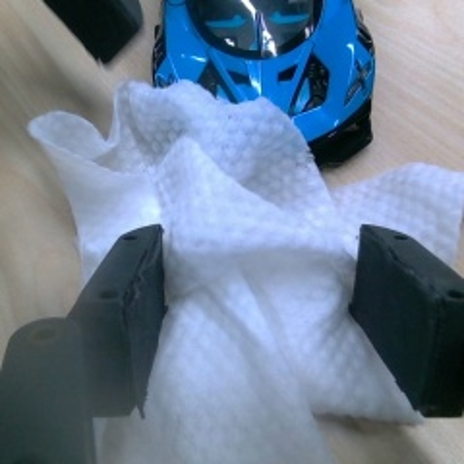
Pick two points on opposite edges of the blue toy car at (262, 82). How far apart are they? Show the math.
Real size: about 6.3 cm
Endpoints: (153, 82), (372, 82)
Apparent size = 372 - 153 = 219 px
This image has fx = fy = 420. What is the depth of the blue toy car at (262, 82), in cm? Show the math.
Depth = focal length * real size / apparent size = 420 * 6.3 / 219 = 12.1 cm
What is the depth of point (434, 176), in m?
0.100
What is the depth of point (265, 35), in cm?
13.1
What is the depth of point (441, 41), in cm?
15.8
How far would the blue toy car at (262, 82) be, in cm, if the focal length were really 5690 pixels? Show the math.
Depth = focal length * real size / apparent size = 5690 * 6.3 / 219 = 163.7 cm
